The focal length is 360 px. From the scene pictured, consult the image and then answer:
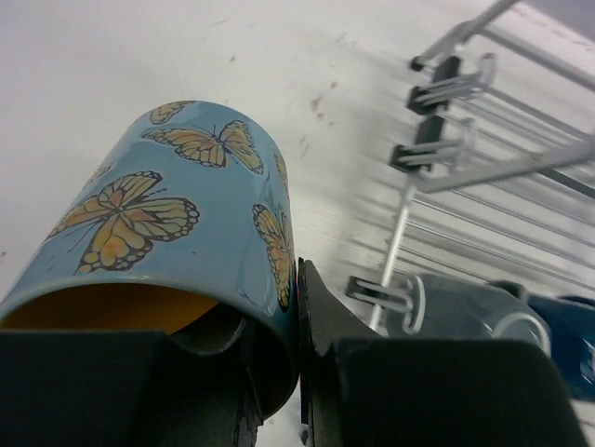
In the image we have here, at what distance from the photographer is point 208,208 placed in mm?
100

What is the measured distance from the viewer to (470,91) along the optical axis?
0.28 m

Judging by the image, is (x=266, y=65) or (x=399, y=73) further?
(x=399, y=73)

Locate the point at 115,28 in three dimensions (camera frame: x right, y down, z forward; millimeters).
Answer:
(-177, -187, 339)

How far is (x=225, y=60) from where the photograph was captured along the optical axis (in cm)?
36.2

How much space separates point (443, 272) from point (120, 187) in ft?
1.24

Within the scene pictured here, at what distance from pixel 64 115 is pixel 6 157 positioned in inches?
2.40

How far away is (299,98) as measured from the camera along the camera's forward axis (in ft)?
1.24

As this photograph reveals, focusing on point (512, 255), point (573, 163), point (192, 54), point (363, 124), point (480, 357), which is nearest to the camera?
point (480, 357)

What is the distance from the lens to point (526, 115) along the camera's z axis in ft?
1.47

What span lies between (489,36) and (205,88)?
348mm

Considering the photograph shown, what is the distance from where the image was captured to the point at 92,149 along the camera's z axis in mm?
330

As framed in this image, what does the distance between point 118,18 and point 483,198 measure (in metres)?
0.43

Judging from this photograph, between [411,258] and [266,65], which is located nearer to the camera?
[266,65]

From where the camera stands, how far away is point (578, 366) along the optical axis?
0.846ft

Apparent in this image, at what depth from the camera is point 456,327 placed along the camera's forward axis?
25.4 centimetres

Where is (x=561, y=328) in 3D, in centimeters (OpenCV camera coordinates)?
(19.7, 7.8, 27.4)

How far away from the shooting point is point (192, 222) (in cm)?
9.4

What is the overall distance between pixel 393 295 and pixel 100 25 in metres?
0.36

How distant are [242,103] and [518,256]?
1.198 feet

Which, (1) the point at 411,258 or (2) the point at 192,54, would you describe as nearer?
(2) the point at 192,54

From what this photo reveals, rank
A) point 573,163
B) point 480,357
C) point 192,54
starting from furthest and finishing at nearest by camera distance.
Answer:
point 192,54, point 573,163, point 480,357

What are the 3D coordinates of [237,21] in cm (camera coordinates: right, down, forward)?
(-6.7, -20.8, 36.6)
